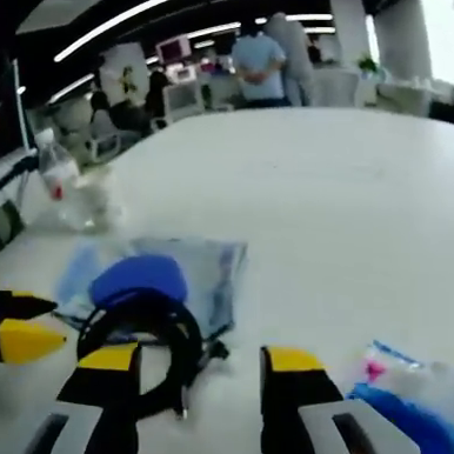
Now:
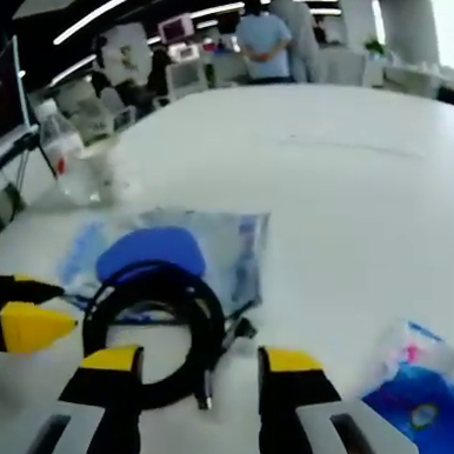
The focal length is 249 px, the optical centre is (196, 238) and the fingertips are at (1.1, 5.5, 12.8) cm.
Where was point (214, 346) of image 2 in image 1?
[192, 364]
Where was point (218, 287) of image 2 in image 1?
[197, 312]
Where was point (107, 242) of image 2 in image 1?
[100, 268]
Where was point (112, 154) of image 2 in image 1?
[106, 182]
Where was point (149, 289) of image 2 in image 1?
[136, 313]
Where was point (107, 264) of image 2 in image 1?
[100, 288]
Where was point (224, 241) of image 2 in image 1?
[205, 269]
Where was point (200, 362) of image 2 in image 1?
[178, 378]
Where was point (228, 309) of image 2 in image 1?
[206, 332]
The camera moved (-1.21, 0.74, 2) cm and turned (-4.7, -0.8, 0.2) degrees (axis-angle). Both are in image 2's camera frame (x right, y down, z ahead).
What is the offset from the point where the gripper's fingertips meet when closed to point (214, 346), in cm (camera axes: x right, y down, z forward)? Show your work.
Match in image 1: (192, 364)
Lens distortion: too large to triangulate
Estimated depth ≈ 13.9 cm
Right of the camera ≈ 1.1 cm
Down from the camera ≈ 6.4 cm
Offset = (right, down, depth) - fingertips = (1.1, 6.4, 13.9) - (1.1, 5.5, 12.8) = (0.0, 0.9, 1.1) cm
If I closed now, would that point be between the fingertips? maybe
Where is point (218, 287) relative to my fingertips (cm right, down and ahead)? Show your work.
Match in image 1: (197, 312)
Lens distortion: small
Without the rotation = (197, 312) rotated by (4.7, 0.8, -0.2) degrees = (201, 290)
Parallax in x = 201 - 218 = -17 px
Pixels from centre = 201 - 196 = 5 px
Depth = (focal length * move right - pixels from centre * move ahead) / parallax = (249 * (-1.21) - 5 * 2) / (-17) = (-301.29 - 10) / (-17) = -311.29 / (-17) = 18.3 cm
Right of the camera = (x - centre x) * depth / focal length = (218 - 196) * 18.3 / 249 = 1.6 cm
Down from the camera = (y - centre y) * depth / focal length = (287 - 238) * 18.3 / 249 = 3.6 cm
Offset = (right, down, depth) - fingertips = (1.6, 3.6, 18.3) - (1.1, 5.5, 12.8) = (0.5, -1.9, 5.5) cm
If I closed now, would that point be between the fingertips? no
